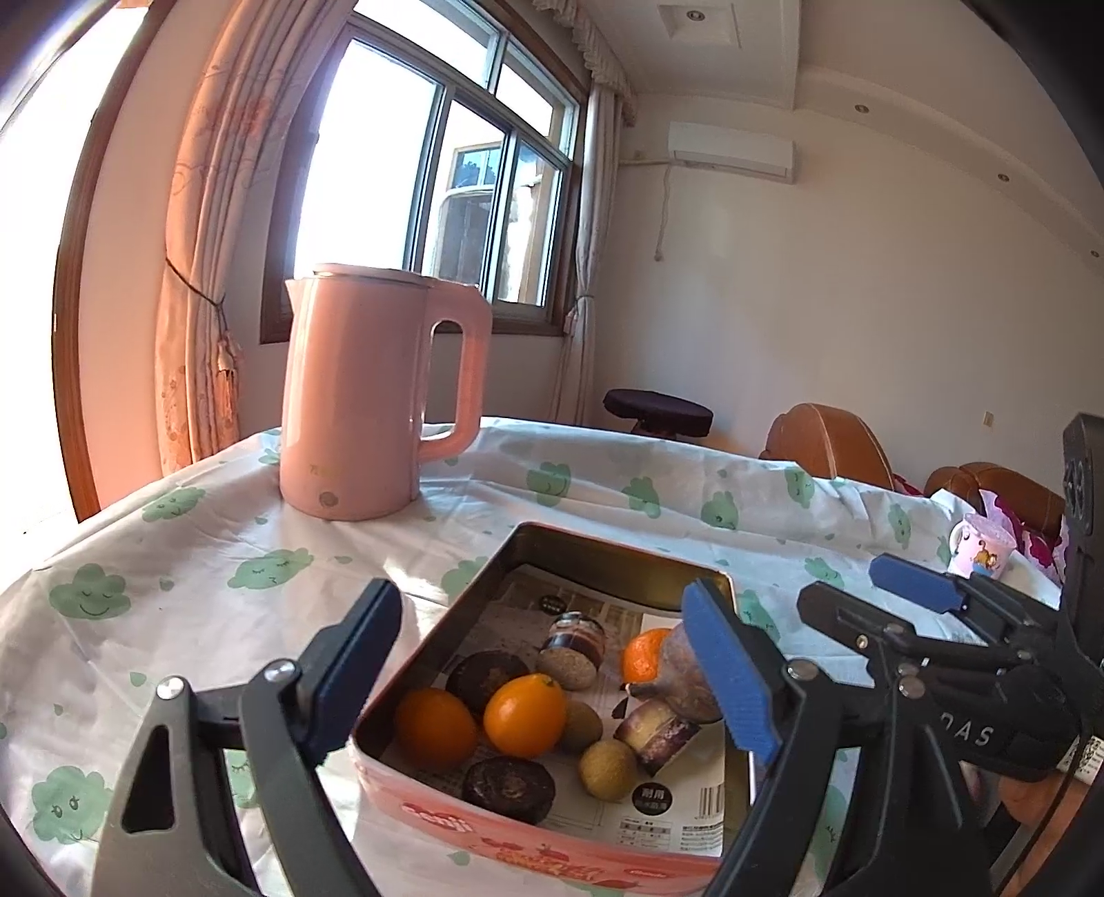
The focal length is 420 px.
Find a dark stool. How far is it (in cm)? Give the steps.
Pixel: (658, 410)
Edges: (603, 406), (712, 423)
Span in the image = sqrt((712 - 603)^2 + (423 - 406)^2) = 110 px
Real span: about 57.9 cm
Distance from the camera = focal length * real span / span in the image = 420 * 57.9 / 110 = 221.1 cm
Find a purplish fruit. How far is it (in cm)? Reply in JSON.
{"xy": [680, 666], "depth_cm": 15.1}
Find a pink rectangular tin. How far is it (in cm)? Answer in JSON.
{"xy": [441, 821], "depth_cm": 10.7}
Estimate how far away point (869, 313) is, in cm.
180.2
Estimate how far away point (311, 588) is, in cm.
24.3
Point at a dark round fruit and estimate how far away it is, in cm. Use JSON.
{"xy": [508, 789], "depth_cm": 12.5}
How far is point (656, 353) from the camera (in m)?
2.463
